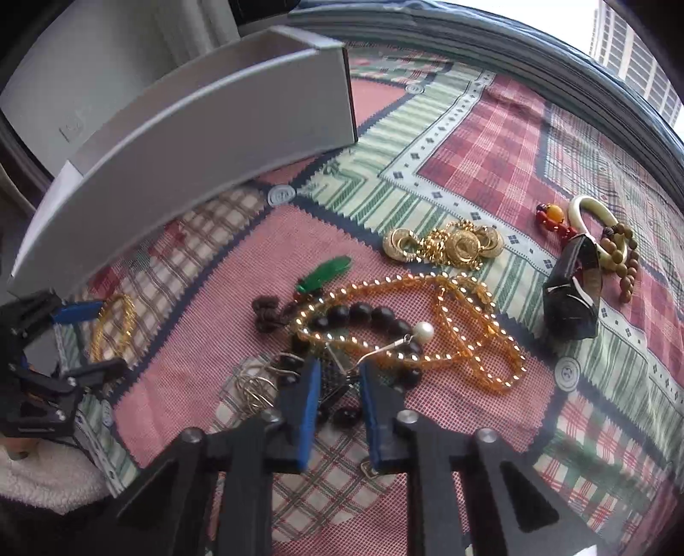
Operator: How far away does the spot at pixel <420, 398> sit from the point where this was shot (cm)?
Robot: 12.8 centimetres
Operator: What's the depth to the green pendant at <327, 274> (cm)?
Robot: 16.0 centimetres
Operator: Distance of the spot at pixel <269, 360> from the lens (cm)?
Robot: 15.0 centimetres
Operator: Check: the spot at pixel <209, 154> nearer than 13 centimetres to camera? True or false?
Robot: False
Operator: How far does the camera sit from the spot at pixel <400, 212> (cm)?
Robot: 17.7 centimetres
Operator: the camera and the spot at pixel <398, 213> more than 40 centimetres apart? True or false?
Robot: False
